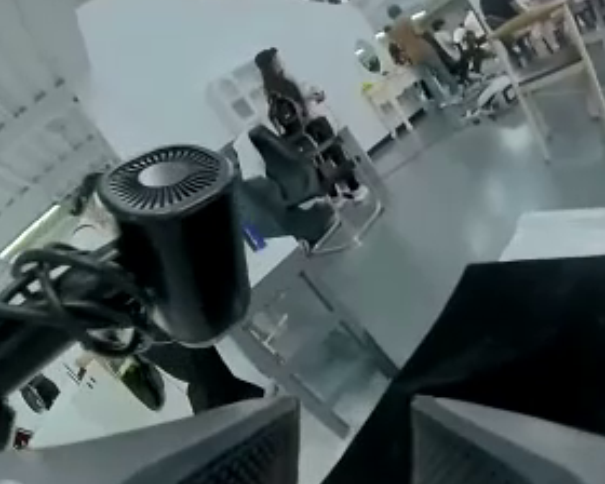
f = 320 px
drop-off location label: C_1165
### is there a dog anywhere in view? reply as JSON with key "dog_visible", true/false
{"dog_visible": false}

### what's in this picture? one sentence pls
A tilted wrist-camera view of a workshop-like room, with a black cylindrical device and a bundled cable up close, gripper jaws at the bottom edge, and people and tables in the background.

### Please tell me the depth of the dryer seen at (173, 238) as seen from the camera.
The dryer seen at (173, 238) sits about 0.15 meters away.

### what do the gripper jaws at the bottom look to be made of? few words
Grey plastic, by the look of it

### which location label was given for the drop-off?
The drop-off location label is C_1165.

